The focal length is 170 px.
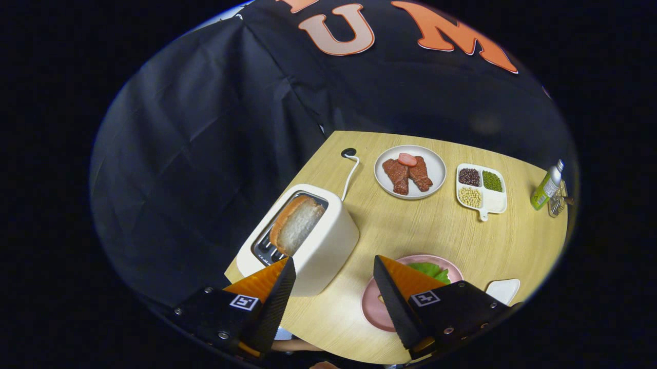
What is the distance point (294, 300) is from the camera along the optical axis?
31.2cm

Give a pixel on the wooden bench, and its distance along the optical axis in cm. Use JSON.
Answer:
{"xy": [426, 230], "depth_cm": 33.6}

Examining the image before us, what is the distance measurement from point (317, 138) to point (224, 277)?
1163mm

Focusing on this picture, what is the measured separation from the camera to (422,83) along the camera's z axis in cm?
42.8

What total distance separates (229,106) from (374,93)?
676 millimetres

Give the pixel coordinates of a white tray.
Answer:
[504, 289]

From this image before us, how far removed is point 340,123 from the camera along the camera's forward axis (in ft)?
3.200

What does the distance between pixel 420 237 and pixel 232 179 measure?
32.35 inches

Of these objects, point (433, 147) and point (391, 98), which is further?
point (391, 98)

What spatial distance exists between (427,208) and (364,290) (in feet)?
0.859

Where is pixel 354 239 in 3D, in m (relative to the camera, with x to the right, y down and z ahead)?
(0.044, 0.114, 0.335)

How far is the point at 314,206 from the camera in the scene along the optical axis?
0.791 ft

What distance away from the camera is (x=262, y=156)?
0.846 meters

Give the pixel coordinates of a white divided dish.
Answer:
(490, 203)

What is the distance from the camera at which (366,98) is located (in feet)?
2.221

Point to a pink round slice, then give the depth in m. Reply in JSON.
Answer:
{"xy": [406, 159], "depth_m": 0.447}

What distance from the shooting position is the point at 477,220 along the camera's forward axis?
0.957ft

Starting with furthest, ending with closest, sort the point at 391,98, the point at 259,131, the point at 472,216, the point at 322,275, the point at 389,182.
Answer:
the point at 259,131 > the point at 391,98 > the point at 389,182 > the point at 472,216 > the point at 322,275

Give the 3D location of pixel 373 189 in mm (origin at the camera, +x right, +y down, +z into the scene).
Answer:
(111, -6, 465)

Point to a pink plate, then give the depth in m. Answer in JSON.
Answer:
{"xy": [370, 302], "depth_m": 0.251}

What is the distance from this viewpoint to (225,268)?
2.419ft

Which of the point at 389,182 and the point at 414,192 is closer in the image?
the point at 414,192

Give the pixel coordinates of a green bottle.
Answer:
[547,186]
